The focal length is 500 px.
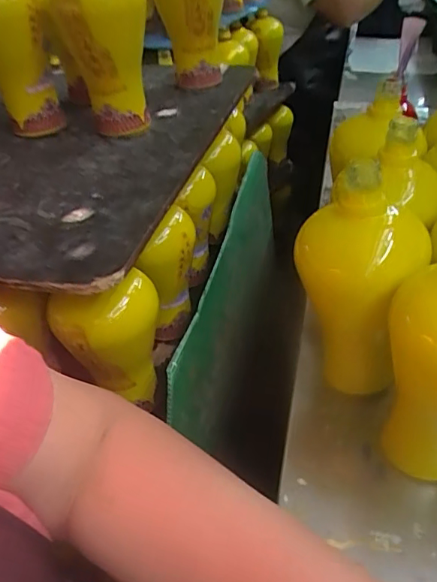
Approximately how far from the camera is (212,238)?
82.8 cm

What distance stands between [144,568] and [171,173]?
0.389m

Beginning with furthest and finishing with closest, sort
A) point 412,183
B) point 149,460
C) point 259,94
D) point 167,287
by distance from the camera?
point 259,94, point 167,287, point 412,183, point 149,460

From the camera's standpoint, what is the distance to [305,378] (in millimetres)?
501

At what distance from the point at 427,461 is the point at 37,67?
569 millimetres

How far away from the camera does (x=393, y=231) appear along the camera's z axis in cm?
40.1

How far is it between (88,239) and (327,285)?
0.697 ft

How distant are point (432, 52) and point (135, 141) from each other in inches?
26.41

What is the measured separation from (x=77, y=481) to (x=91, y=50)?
1.462ft

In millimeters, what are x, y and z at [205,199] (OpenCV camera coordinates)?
(-16, -115, 659)

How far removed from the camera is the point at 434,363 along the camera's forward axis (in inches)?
13.09

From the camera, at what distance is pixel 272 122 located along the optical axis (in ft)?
4.285

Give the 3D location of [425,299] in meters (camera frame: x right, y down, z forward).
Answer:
(0.145, 0.006, 0.348)

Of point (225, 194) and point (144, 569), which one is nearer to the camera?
point (144, 569)

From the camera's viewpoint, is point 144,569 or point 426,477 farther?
point 426,477

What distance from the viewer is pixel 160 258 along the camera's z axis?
586mm

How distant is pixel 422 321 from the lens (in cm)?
34.1

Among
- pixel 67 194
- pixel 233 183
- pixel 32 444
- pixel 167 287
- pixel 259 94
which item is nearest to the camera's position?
pixel 32 444

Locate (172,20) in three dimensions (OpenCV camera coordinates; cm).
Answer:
(-5.7, -33.4, 66.7)

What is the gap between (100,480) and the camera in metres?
0.275

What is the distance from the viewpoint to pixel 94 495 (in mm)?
271

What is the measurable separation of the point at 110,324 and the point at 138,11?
0.322m

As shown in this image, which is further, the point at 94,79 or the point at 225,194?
the point at 225,194
